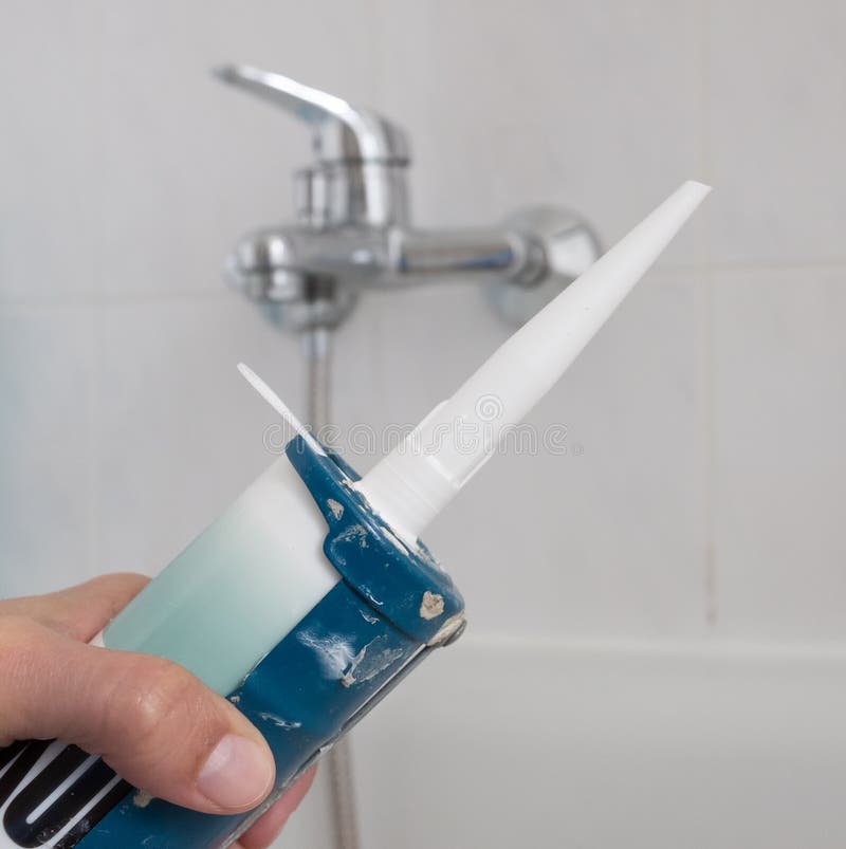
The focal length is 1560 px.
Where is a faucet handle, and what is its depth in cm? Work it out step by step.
Position in the image: (327, 117)
Opposite edges: (221, 67), (407, 160)
Span in the image = sqrt((407 - 221)**2 + (160 - 67)**2) = 208 px
Physical span ~ 11.2 cm
Depth = focal length * physical span / span in the image = 1560 * 11.2 / 208 = 84.0 cm
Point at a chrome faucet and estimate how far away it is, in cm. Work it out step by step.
Position in the image: (381, 224)
Opposite edges: (216, 72), (577, 275)
Span in the image = sqrt((577 - 216)**2 + (275 - 72)**2) = 414 px
Physical span ~ 22.6 cm
Depth = focal length * physical span / span in the image = 1560 * 22.6 / 414 = 85.2 cm
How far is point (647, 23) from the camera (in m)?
0.892
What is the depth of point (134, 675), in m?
0.560
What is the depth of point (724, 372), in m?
0.901
